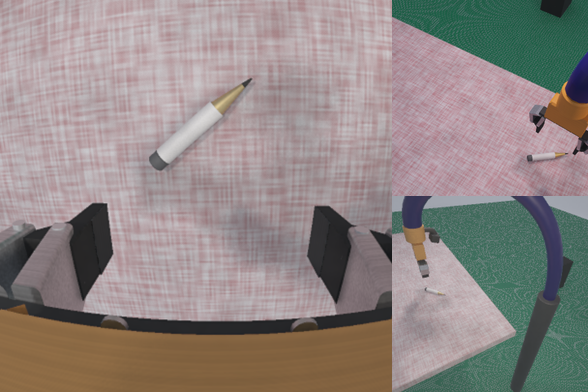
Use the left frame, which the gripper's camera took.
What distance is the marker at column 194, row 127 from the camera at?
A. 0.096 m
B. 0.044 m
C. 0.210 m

C

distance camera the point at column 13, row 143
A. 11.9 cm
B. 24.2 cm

B

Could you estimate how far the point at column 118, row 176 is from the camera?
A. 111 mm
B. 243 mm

B

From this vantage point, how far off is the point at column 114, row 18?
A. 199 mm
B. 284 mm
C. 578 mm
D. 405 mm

A

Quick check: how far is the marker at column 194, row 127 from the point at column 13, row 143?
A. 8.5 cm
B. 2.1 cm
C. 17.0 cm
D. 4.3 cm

C

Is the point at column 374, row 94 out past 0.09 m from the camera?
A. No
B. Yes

B

